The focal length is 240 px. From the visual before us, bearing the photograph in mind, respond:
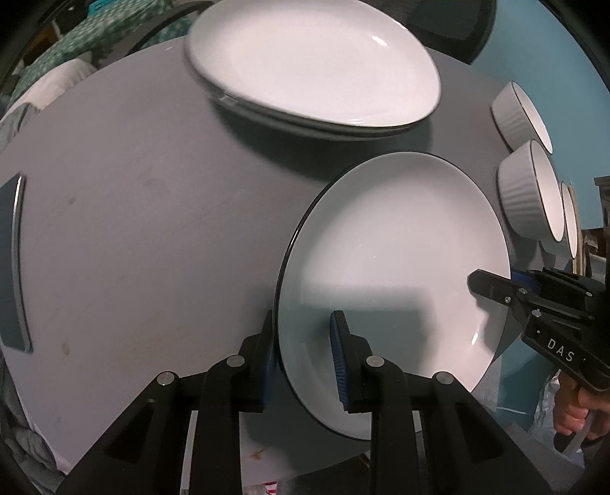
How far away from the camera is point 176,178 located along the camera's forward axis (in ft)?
0.353

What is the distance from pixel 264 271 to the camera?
117 mm

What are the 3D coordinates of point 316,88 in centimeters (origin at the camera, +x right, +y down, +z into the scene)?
(0.7, -10.1, 11.5)

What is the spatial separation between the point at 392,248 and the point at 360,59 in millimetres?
137

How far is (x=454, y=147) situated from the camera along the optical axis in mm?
153

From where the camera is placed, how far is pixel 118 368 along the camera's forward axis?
9.4cm

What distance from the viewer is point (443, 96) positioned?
0.157 m

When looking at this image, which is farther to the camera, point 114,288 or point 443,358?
point 443,358

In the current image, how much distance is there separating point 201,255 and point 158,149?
6.9 centimetres

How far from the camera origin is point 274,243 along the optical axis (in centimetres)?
11.8

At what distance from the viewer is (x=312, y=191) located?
0.124 meters

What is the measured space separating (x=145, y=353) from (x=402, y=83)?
8.93 inches

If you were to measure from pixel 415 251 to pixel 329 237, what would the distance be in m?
0.052

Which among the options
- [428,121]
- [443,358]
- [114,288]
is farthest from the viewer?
[428,121]

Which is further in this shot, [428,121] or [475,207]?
[428,121]

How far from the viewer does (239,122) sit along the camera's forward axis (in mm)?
116

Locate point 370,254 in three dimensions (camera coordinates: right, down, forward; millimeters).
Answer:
(32, -1, 113)
